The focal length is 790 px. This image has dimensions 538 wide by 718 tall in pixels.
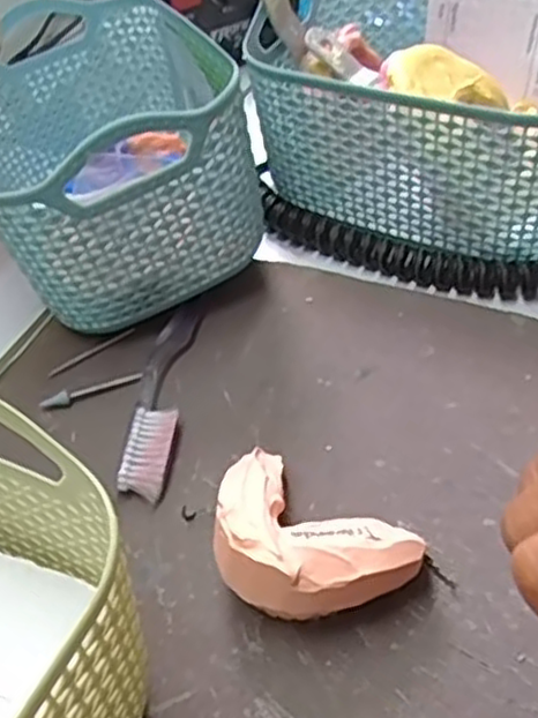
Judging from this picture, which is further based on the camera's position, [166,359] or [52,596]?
[166,359]

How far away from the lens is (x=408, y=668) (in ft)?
0.78

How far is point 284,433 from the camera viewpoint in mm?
304

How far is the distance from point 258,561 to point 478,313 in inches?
6.43

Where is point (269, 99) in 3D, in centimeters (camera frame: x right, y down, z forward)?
(0.0, -11.7, 35.7)

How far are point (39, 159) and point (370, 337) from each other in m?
0.22

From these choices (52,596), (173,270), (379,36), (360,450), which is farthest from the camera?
(379,36)

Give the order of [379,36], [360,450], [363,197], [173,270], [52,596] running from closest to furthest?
1. [52,596]
2. [360,450]
3. [173,270]
4. [363,197]
5. [379,36]

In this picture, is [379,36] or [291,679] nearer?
[291,679]

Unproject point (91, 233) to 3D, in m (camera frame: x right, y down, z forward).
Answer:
(-0.068, -0.048, 0.299)

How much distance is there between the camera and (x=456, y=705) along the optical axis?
0.750 ft

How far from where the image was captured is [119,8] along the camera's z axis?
15.78 inches

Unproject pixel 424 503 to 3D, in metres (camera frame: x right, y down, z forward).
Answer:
(0.053, 0.050, 0.276)

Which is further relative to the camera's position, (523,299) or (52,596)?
(523,299)

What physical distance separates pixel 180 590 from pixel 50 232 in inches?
5.43

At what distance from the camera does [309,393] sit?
0.32 m

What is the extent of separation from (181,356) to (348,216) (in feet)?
0.36

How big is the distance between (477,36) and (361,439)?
229 mm

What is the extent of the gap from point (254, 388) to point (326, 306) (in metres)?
0.06

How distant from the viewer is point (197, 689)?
0.776 feet

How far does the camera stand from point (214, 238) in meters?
0.33

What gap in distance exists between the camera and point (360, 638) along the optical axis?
9.59 inches

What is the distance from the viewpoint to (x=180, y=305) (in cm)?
34.8
